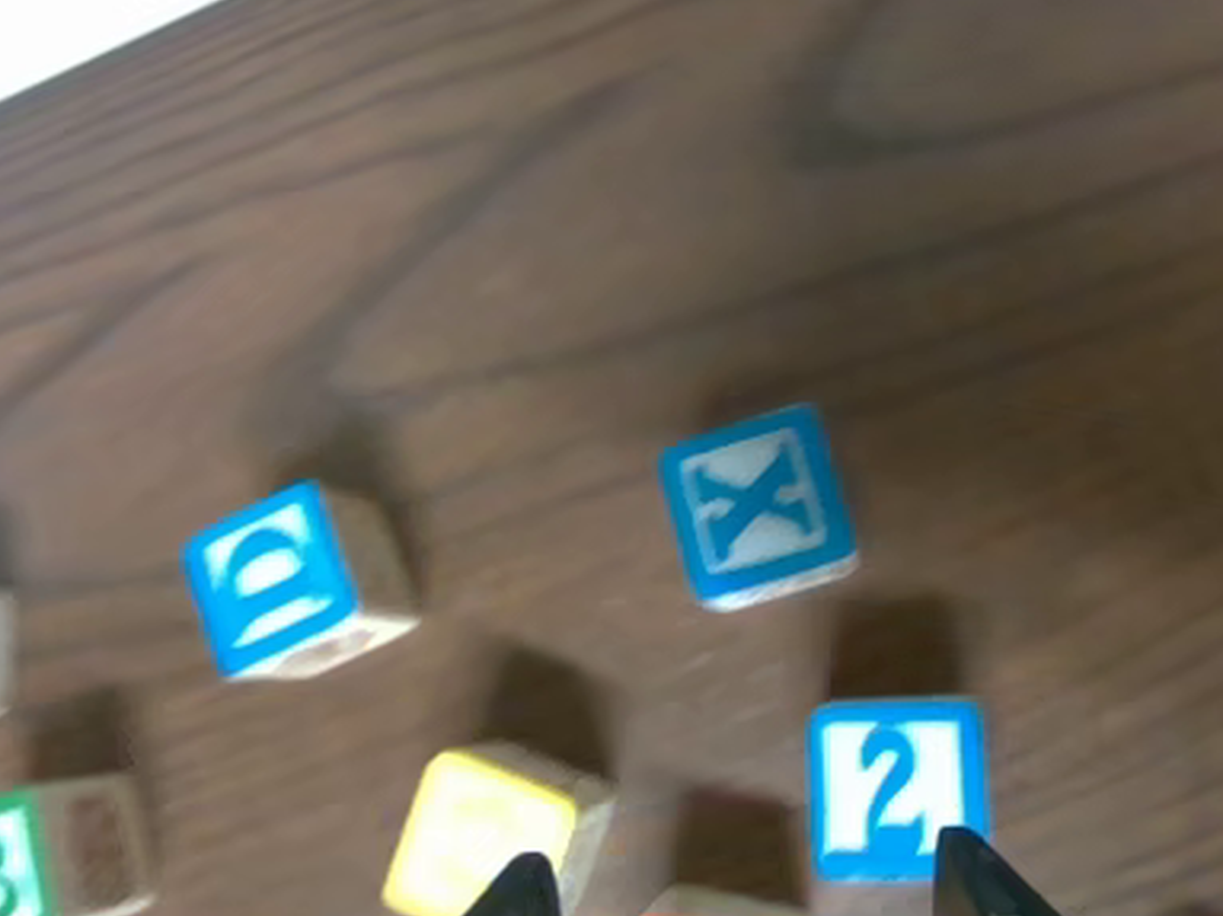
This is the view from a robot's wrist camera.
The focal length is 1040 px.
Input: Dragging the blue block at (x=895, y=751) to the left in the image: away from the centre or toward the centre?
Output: toward the centre
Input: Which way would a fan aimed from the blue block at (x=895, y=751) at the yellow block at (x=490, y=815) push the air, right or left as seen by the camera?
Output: left
